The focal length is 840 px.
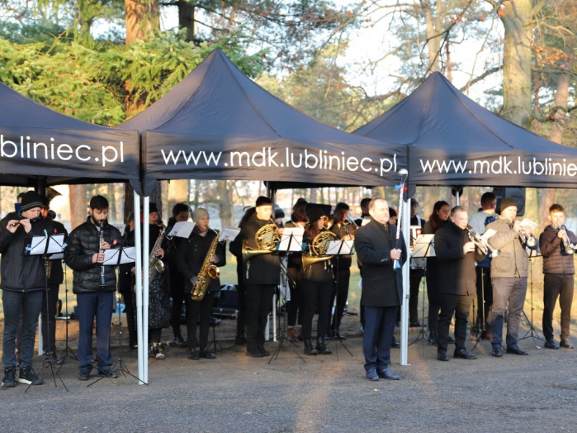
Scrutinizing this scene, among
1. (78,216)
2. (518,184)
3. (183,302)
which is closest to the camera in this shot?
(518,184)

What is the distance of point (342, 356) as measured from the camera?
10.9 metres

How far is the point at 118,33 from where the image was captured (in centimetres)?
2150

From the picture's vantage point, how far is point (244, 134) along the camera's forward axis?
9115 millimetres

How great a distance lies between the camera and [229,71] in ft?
34.8

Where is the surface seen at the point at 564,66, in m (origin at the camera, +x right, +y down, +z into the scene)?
(6.90, -3.75, 21.10)

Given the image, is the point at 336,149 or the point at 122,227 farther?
the point at 122,227

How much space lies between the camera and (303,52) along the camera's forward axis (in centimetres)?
2001

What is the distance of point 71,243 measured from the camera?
8884mm

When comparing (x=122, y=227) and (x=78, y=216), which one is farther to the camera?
(x=78, y=216)

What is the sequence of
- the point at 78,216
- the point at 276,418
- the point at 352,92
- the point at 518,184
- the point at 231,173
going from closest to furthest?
1. the point at 276,418
2. the point at 231,173
3. the point at 518,184
4. the point at 352,92
5. the point at 78,216

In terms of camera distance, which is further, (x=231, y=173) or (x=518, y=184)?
(x=518, y=184)

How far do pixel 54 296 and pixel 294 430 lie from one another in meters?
5.37

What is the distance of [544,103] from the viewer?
3604 cm

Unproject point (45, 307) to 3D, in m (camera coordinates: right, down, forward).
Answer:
(-3.04, 1.14, 10.53)

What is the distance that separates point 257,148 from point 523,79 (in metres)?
10.5

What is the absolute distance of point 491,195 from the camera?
12164mm

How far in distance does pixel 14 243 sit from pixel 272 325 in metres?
5.26

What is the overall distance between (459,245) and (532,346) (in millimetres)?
2496

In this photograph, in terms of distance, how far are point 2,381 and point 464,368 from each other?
5.23 metres

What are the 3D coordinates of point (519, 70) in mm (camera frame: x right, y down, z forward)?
(4881, -3076, 17816)

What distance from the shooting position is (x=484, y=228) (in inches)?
476

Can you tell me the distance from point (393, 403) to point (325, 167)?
2.79 metres
